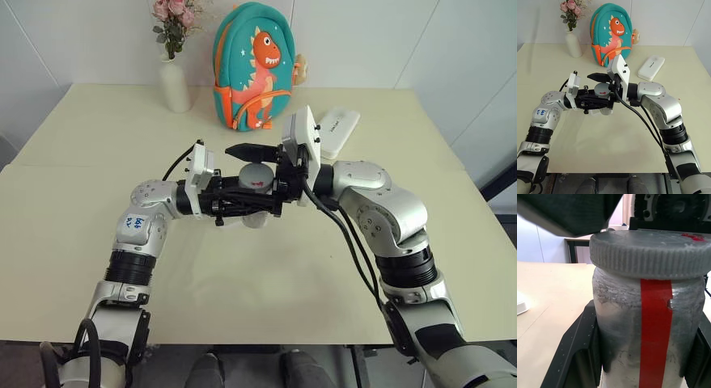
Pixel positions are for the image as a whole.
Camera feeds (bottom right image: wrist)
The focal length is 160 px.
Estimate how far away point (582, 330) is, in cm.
6.3
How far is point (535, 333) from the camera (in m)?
0.29
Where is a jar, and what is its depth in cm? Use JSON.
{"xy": [635, 327], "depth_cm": 5.6}
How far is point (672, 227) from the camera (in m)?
0.10
